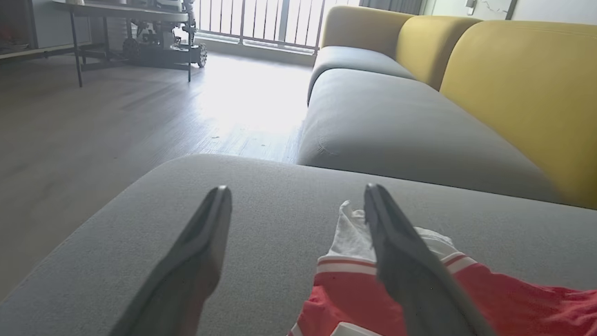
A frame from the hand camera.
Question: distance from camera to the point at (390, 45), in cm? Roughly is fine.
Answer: 238 cm.

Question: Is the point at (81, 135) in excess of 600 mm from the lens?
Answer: Yes.

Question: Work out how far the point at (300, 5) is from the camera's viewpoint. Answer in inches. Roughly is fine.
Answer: 126 in.

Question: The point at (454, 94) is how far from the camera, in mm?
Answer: 1367 mm.

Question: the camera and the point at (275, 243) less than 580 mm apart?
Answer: Yes.

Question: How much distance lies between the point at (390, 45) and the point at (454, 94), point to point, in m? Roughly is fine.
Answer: 1.17 m.

